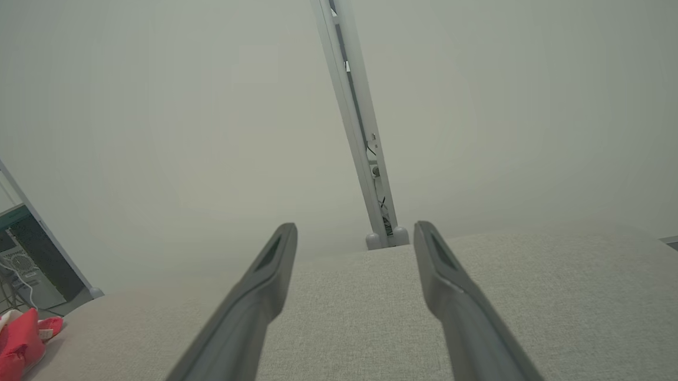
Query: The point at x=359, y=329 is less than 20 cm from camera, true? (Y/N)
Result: N.
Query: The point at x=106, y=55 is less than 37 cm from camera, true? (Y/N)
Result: N.
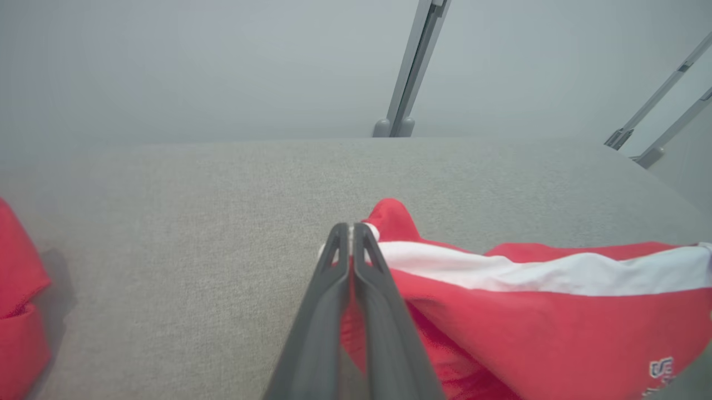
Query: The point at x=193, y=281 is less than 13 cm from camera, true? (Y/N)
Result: N.
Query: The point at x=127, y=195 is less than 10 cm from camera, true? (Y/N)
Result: N.
